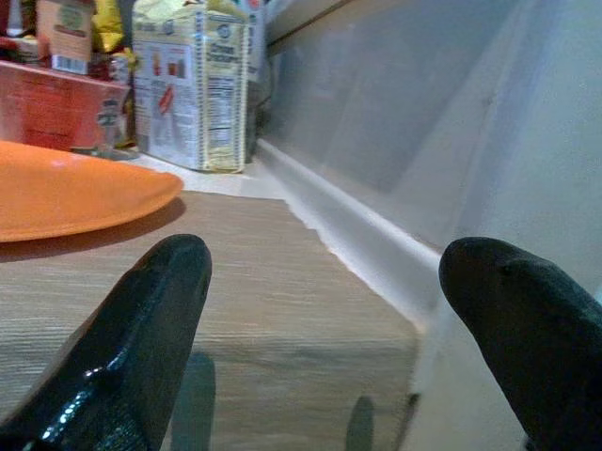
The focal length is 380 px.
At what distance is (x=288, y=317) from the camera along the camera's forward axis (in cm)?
17.5

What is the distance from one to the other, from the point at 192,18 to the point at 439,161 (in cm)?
32.7

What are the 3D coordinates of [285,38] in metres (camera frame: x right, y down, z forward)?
(-0.023, -0.266, 0.550)

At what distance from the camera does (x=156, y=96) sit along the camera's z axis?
0.463 m

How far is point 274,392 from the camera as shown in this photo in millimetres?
159

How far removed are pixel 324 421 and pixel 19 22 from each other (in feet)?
1.815

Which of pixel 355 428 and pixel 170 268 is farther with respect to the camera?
pixel 355 428

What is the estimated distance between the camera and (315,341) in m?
0.162

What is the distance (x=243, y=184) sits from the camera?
1.447ft

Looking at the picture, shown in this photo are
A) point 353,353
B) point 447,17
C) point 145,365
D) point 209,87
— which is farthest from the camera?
point 209,87

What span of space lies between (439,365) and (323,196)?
185 mm

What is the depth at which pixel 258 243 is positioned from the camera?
0.260 meters

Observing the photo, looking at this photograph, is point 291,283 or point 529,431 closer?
point 529,431

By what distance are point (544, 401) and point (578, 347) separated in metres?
0.015

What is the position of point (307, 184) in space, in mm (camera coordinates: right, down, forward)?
(6, -37, 381)

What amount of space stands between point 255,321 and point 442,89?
0.508 feet

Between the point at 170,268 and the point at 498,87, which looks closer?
the point at 170,268

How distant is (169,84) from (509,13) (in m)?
0.374

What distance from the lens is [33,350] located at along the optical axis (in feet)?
0.432

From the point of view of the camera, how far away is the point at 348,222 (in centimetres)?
28.3

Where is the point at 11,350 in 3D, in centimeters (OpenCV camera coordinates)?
(-9.9, 4.4, 13.0)

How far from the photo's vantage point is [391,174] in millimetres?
251

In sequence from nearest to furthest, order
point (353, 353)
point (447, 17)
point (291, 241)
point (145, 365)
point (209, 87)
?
1. point (145, 365)
2. point (353, 353)
3. point (447, 17)
4. point (291, 241)
5. point (209, 87)
